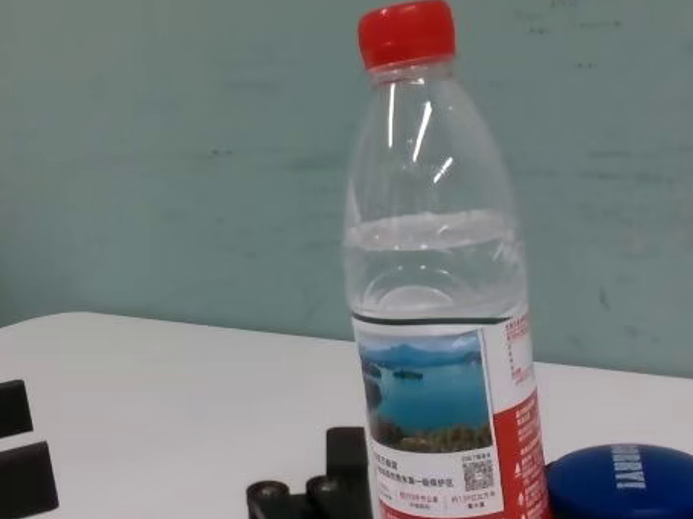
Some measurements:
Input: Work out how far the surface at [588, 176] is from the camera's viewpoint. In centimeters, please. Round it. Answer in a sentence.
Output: In this image, the depth of the surface at [588, 176] is roughly 59 cm.
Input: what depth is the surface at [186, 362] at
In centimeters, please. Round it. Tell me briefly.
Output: The depth of the surface at [186, 362] is 74 cm.
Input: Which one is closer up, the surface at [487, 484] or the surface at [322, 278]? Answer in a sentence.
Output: In the comparison between the surface at [487, 484] and the surface at [322, 278], the closer to the camera is the surface at [487, 484].
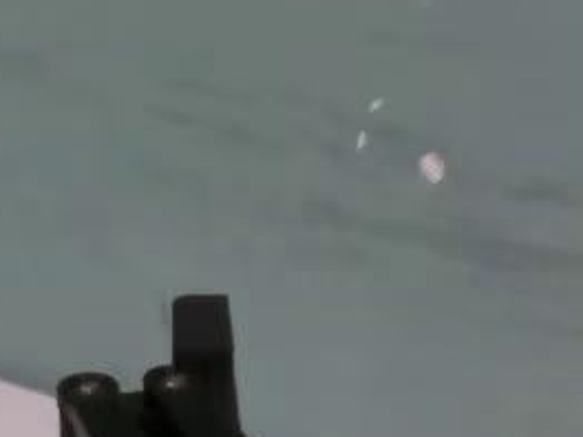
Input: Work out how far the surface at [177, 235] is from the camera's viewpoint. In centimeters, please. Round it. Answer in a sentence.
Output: In this image, the depth of the surface at [177, 235] is roughly 51 cm.
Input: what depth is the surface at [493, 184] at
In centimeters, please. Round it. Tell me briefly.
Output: The depth of the surface at [493, 184] is 44 cm.
